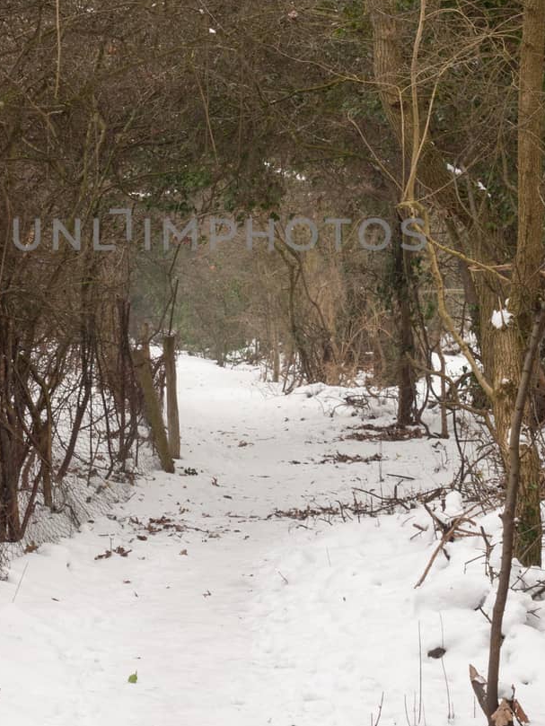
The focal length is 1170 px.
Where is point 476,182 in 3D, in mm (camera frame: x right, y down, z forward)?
(1507, -1335, 8650)

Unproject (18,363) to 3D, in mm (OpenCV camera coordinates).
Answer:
(-1638, 0, 7538)

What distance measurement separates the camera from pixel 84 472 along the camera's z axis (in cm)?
1001

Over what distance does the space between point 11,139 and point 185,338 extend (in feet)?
65.0

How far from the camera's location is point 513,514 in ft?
14.4

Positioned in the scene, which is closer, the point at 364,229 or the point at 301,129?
the point at 301,129

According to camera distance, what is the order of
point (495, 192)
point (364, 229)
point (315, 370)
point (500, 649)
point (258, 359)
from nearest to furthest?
point (500, 649)
point (495, 192)
point (364, 229)
point (315, 370)
point (258, 359)

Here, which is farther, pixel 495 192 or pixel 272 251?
pixel 272 251

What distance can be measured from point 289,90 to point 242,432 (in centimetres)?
620

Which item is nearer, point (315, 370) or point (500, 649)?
point (500, 649)

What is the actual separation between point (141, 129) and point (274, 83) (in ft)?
6.10

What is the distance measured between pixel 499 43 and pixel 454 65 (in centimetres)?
39

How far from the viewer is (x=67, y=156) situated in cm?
793

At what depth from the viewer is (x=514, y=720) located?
445 cm

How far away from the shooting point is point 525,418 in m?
6.85

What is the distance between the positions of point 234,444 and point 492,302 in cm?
633

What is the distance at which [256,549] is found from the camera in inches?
324

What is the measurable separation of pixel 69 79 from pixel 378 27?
2.00m

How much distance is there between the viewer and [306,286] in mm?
16338

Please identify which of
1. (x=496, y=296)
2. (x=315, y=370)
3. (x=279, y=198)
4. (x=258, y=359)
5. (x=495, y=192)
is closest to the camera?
(x=496, y=296)

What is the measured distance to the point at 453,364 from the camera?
59.2 ft

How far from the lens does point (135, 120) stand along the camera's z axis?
855cm

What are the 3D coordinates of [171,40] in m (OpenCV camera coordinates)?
(-0.73, -2.32, 8.23)
